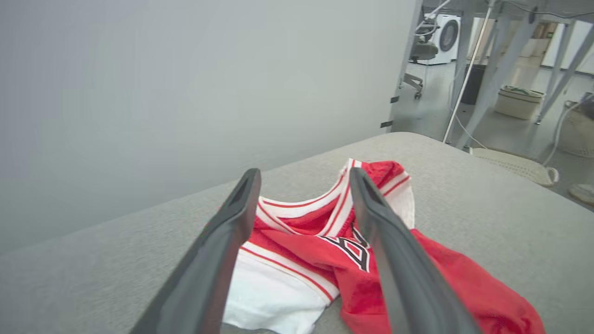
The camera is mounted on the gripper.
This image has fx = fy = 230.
Input: Which of these two is further from the camera: the surface at x=329, y=177, the surface at x=218, y=130?
Output: the surface at x=218, y=130
Input: Please estimate how far the surface at x=207, y=101 lies from the surface at x=73, y=131.
Output: 273 mm
Input: Estimate depth: the surface at x=516, y=150.
Output: 1349 mm
Input: Using depth, how far is the surface at x=321, y=234 from the surface at x=516, y=150?
Output: 1712 mm
